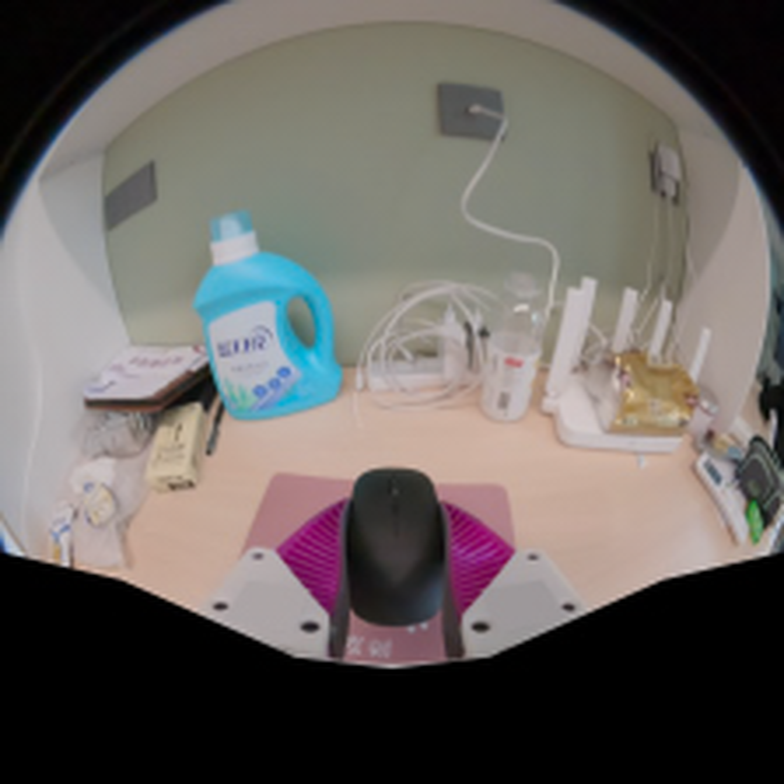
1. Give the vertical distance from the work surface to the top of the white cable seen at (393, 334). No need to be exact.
6in
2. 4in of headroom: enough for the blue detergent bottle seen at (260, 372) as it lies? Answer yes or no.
no
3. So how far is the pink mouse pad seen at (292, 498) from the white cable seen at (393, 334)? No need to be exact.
11in
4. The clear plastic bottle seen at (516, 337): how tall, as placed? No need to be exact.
7in
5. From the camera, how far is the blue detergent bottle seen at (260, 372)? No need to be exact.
14in
